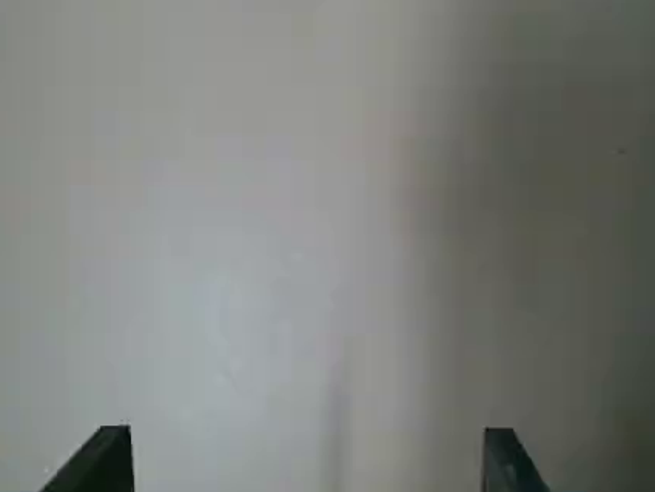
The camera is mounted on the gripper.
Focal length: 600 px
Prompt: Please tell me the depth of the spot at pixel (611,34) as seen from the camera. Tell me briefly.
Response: Along the camera's viewing axis, the spot at pixel (611,34) is 60.3 centimetres out.

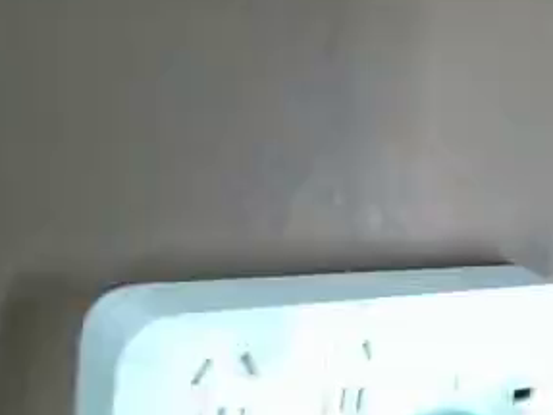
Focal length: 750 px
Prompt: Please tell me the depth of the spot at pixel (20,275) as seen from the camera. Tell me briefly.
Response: Along the camera's viewing axis, the spot at pixel (20,275) is 18.8 centimetres out.

